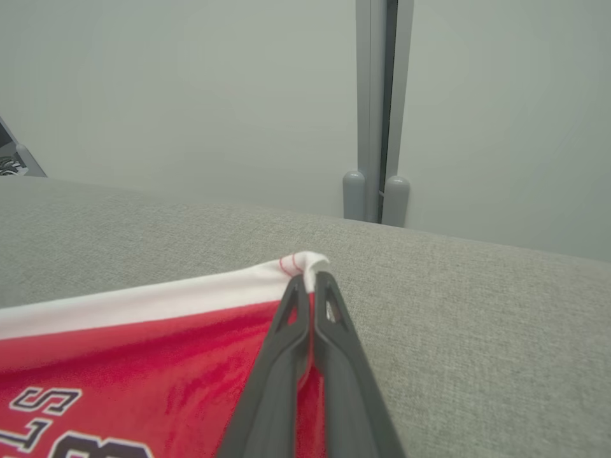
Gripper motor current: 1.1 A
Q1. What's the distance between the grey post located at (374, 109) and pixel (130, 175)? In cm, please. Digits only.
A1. 63

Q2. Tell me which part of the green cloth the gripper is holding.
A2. The cloth is red and white, not green; it's held by its white-edged corner.

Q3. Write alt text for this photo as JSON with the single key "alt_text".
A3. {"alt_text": "A grey gripper pinching the edge of a red and white cloth above a grey textured surface"}

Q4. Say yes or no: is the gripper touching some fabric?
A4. Yes, it is.

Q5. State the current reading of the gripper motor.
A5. 1.1 A

